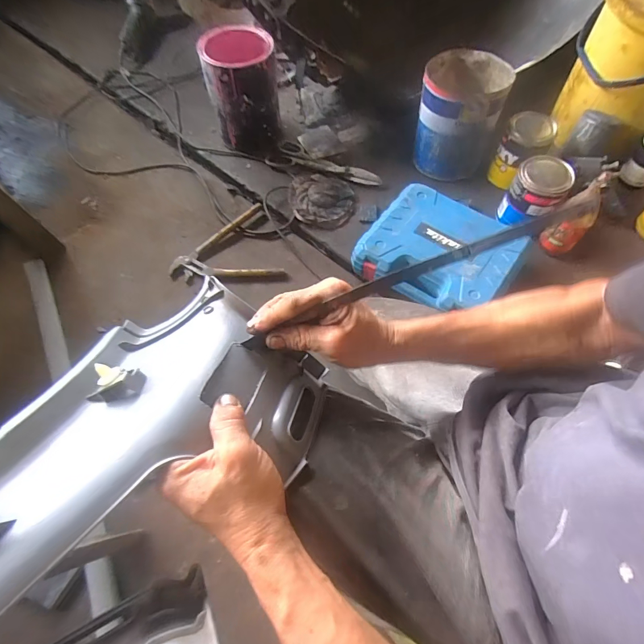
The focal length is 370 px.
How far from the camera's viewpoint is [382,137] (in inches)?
38.52

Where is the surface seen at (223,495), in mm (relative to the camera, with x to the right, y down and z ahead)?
(-66, 116, 243)

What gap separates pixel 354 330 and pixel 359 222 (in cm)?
57.9

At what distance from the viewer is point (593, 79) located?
31.33 inches

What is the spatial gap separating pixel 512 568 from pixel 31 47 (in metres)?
1.71

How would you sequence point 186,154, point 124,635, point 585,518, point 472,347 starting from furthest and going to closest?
1. point 186,154
2. point 472,347
3. point 124,635
4. point 585,518

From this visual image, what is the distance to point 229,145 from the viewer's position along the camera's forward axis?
95.7cm

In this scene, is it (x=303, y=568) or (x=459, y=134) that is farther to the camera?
(x=459, y=134)

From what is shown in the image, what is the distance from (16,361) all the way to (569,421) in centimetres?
101.8

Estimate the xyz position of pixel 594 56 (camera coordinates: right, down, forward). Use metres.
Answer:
(0.535, -0.519, 0.754)

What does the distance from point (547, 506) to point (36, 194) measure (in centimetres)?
116.1

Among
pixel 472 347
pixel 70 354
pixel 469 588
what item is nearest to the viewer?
pixel 469 588

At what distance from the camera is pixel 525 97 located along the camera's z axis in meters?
0.92

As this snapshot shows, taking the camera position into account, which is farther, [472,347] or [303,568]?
[472,347]

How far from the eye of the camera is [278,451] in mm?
307

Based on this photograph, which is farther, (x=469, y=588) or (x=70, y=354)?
(x=70, y=354)

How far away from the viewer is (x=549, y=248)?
77.6 centimetres

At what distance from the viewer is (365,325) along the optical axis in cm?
32.1

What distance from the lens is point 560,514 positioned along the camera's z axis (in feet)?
0.74

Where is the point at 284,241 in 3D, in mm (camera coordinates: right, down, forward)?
(-83, -177, 836)

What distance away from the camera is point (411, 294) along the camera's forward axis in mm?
710

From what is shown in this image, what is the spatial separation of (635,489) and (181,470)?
0.27 m

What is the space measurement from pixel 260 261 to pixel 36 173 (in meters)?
0.65
